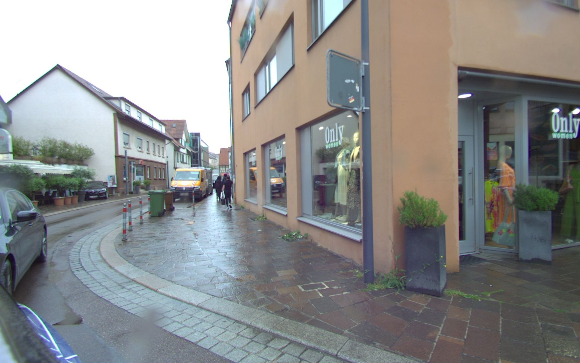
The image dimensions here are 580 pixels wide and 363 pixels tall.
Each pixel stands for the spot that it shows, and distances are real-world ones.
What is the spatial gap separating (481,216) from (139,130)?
33.5 metres

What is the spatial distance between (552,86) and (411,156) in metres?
3.28

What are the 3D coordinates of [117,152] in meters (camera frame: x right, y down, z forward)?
(-14.91, -2.41, 26.80)

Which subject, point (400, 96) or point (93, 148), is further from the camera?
point (93, 148)

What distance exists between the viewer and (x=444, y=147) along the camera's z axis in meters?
4.23

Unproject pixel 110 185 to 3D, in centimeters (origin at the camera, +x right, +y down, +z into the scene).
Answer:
(-1530, 44, 2632)

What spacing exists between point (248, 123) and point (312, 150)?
697 cm

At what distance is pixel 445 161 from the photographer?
425cm

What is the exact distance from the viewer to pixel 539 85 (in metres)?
5.00

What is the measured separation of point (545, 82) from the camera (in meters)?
4.89

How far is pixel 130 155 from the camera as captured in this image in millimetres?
29604

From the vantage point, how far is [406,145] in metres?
4.03

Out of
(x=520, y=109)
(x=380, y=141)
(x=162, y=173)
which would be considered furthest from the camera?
(x=162, y=173)

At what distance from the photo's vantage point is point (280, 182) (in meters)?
12.3

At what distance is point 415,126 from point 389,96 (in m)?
0.53

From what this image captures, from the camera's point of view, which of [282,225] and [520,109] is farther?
[282,225]

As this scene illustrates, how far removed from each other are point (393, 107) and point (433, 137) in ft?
2.42

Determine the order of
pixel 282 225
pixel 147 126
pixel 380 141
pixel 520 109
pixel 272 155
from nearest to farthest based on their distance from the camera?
pixel 380 141, pixel 520 109, pixel 282 225, pixel 272 155, pixel 147 126

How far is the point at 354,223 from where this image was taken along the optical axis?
5.67 metres

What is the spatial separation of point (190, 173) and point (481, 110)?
18923mm

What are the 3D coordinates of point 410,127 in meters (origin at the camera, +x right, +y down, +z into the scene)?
(1.68, -0.69, 4.04)

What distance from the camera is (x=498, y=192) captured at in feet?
17.1
